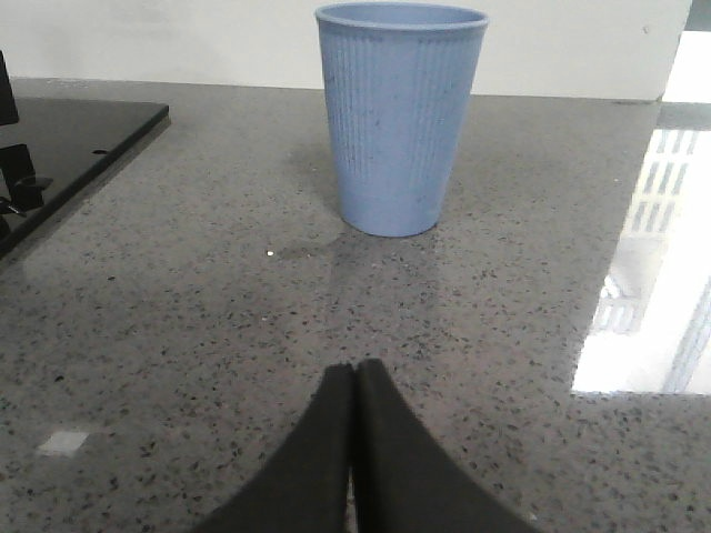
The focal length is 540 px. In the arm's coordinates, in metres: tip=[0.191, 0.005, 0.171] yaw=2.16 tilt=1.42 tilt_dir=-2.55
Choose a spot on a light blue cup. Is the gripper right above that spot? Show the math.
Light blue cup: pixel (397, 117)
Spot straight below the gripper: below the picture
Gap right in the picture ≈ 0.019 m
Gap up in the picture ≈ 0.154 m
Picture right, in the arm's axes = (cos(yaw), sin(yaw)) = (cos(2.16), sin(2.16)) = (-0.556, 0.831)
Picture up, in the arm's axes = (-sin(yaw), cos(yaw)) = (-0.831, -0.556)
Move = gap right × picture right + gap up × picture up = 0.019 × (-0.556, 0.831) + 0.154 × (-0.831, -0.556) = (-0.139, -0.070) m
Goal = tip + move = (0.191, 0.005) + (-0.139, -0.070) = (0.052, -0.065) m
Distance to move = √((-0.139)² + (-0.070)²) = 0.156 m
Lined up (within 0.02 m)? 0.156 ≥ 0.02, so no
